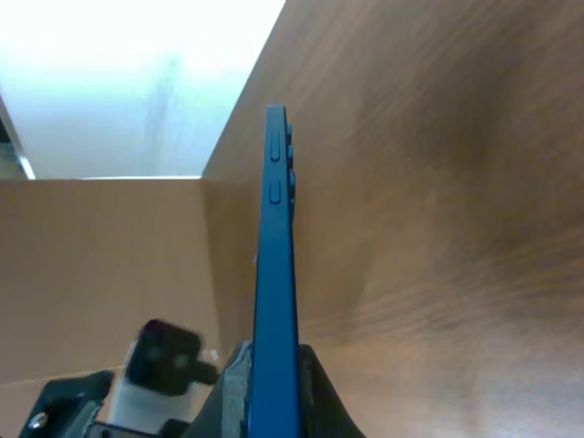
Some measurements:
- What's farther from the viewpoint: the surface at (x=309, y=240) or the surface at (x=269, y=346)?
- the surface at (x=309, y=240)
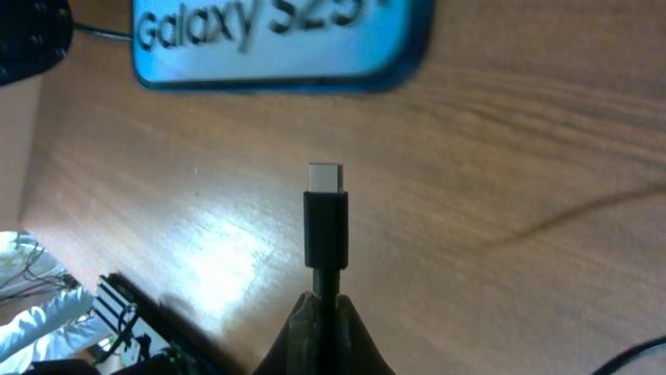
- What's farther from the viewpoint: the surface at (x=300, y=240) or the surface at (x=585, y=43)?
- the surface at (x=300, y=240)
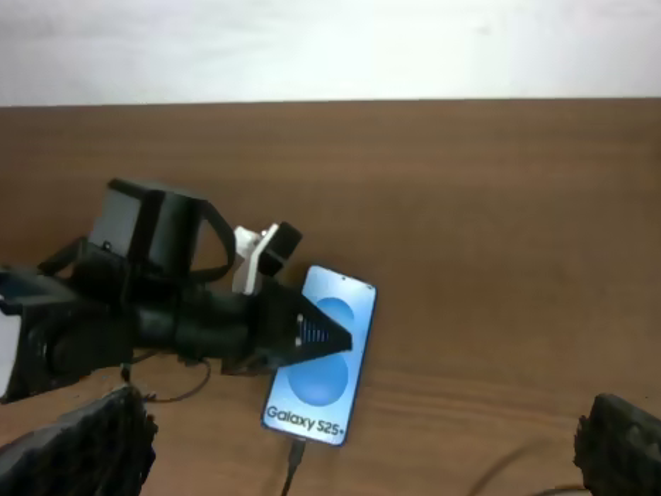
- What's farther from the viewpoint: the surface at (x=55, y=294) or the surface at (x=235, y=478)?
- the surface at (x=235, y=478)
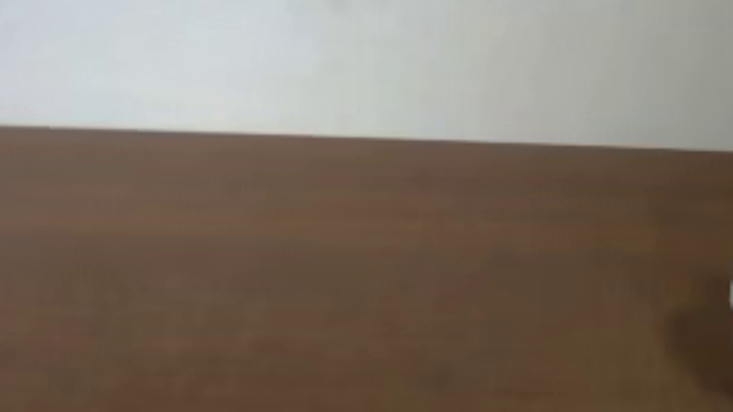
- What's farther from the viewpoint: the surface at (x=676, y=366) or the surface at (x=78, y=303)?
- the surface at (x=78, y=303)
